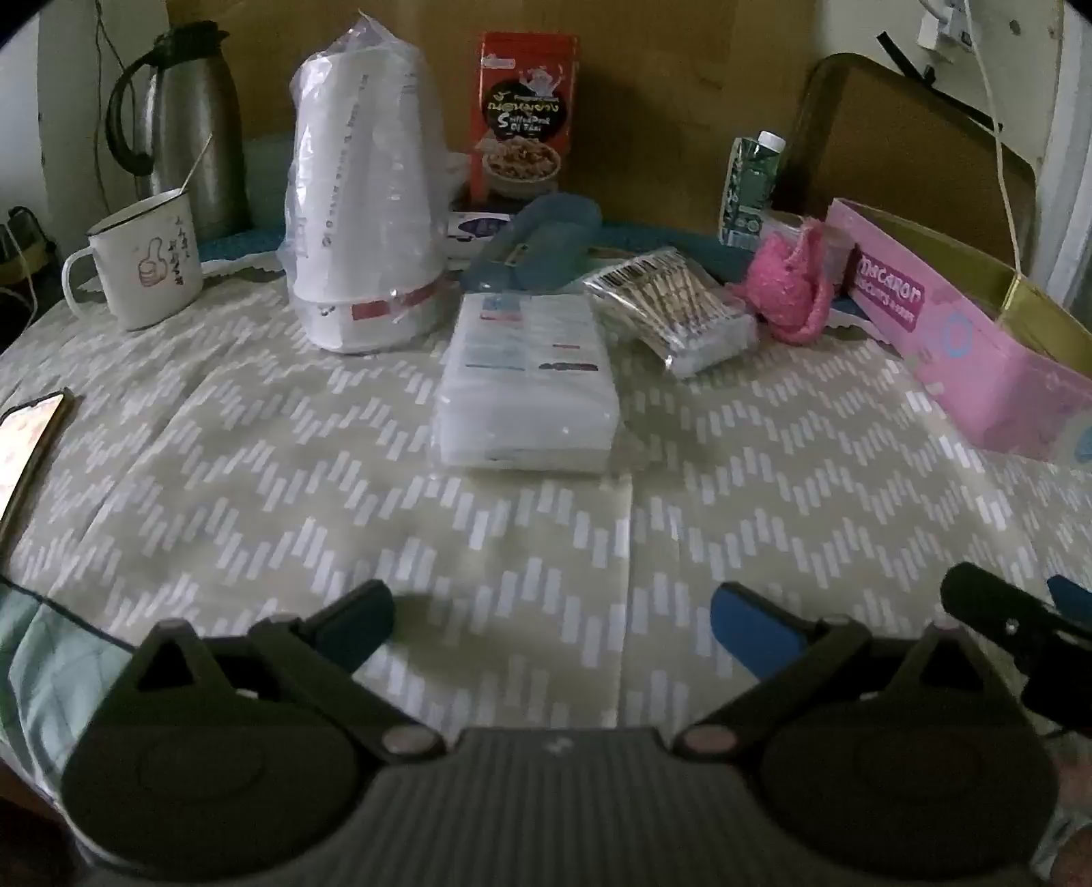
To reach where the red snack bag at [521, 118] sits, must the pink box at [957, 340] move closer to the camera or farther from the camera? Farther.
Seen from the wrist camera, is moving the pink box at [957, 340] toward the white tissue pack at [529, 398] a move to the right or to the left? Left.
Would a 3 cm gap between the fingers be wide enough for the white tissue pack? (Y/N) N.
Is the white tissue pack down or up from the red snack bag at [521, 118], going by the image? Down.
What vertical direction in the picture is the red snack bag at [521, 118] from the pink box at [957, 340], up or down? Up.
In camera depth, does carrying the red snack bag at [521, 118] to the white tissue pack take it farther from the lens or closer to the lens? Closer.
right or left: where does the pink box at [957, 340] have to go to get to the red snack bag at [521, 118]? Left.
